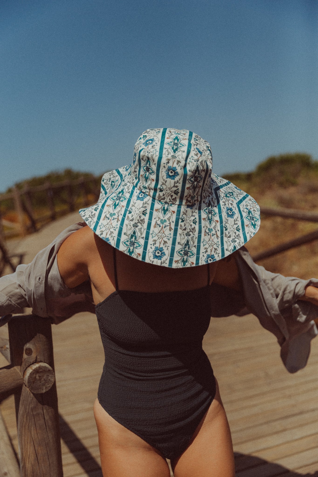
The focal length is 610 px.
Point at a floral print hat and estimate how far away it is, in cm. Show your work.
Pixel: (172, 203)
Edge pixels: (101, 189), (258, 221)
Apparent span = √((258 - 101)² + (221 - 189)²) = 160 px
Real span ≈ 37.7 cm
Distance = focal length × real span / apparent span = 610 × 37.7 / 160 = 143.7 cm
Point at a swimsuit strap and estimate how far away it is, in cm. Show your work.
Pixel: (115, 269)
Edge pixels: (114, 246), (116, 291)
Apparent span = √((116 - 114)² + (291 - 246)²) = 45 px
Real span ≈ 10.9 cm
Distance = focal length × real span / apparent span = 610 × 10.9 / 45 = 147.8 cm
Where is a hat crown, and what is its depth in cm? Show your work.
Pixel: (172, 166)
Edge pixels: (136, 144), (209, 188)
Apparent span = √((209 - 136)² + (188 - 144)²) = 85 px
Real span ≈ 19.9 cm
Distance = focal length × real span / apparent span = 610 × 19.9 / 85 = 142.8 cm
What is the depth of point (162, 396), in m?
1.52
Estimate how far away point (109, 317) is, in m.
1.52
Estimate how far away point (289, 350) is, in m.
1.92
